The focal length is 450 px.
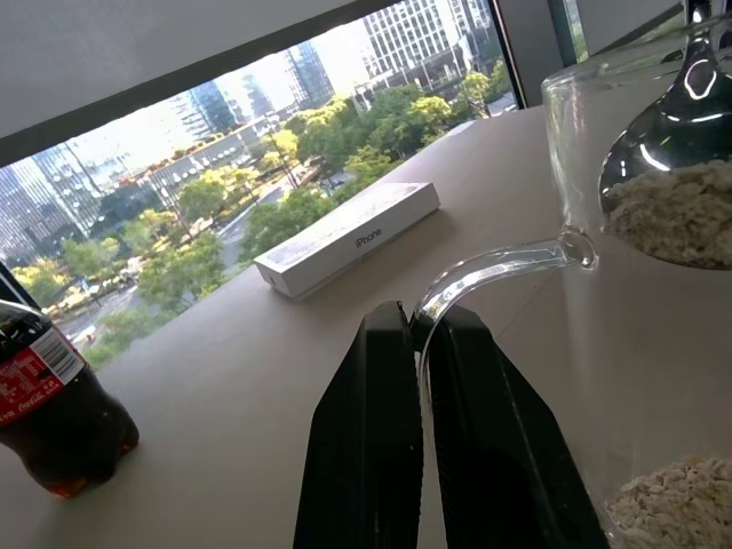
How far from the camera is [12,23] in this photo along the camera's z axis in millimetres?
454

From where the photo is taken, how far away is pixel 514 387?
6.9 centimetres

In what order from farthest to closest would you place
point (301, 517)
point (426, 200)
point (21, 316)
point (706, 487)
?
point (426, 200)
point (21, 316)
point (706, 487)
point (301, 517)

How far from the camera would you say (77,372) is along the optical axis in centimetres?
26.2

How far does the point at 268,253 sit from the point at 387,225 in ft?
0.445

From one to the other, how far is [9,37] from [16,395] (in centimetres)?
41.4

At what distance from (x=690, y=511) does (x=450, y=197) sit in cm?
37.9

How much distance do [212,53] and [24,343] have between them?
0.444 m

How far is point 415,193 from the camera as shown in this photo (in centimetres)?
44.8

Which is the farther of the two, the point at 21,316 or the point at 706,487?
the point at 21,316

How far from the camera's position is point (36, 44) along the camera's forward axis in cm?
46.1

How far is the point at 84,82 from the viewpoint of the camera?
0.480m

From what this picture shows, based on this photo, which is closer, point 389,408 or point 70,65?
point 389,408

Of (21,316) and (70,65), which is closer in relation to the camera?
(21,316)

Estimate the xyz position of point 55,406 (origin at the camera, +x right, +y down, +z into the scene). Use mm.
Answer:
(-180, 73, 256)

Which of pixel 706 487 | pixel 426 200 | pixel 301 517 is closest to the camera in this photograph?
pixel 301 517

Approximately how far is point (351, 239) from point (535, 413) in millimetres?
367

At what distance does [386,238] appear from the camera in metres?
0.437

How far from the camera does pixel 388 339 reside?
7.6 centimetres

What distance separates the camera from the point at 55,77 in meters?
0.469

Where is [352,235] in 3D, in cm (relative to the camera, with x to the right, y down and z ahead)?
(-1.5, -4.2, 42.6)

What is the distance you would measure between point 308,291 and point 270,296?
4.7 centimetres

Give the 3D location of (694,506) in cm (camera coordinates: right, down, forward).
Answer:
(8.3, 5.8, 11.4)
